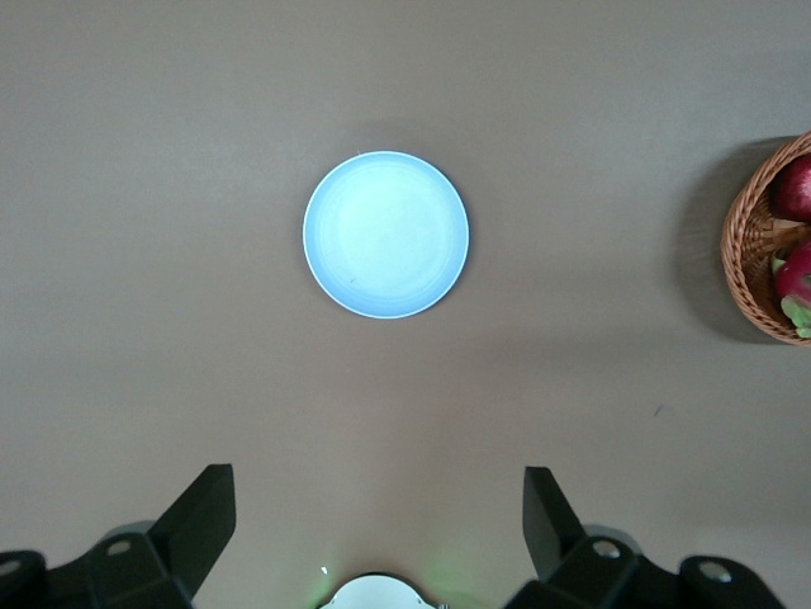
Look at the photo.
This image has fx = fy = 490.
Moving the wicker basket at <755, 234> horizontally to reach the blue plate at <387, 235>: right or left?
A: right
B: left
B
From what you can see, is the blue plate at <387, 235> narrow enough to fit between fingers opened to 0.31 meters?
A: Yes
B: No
A
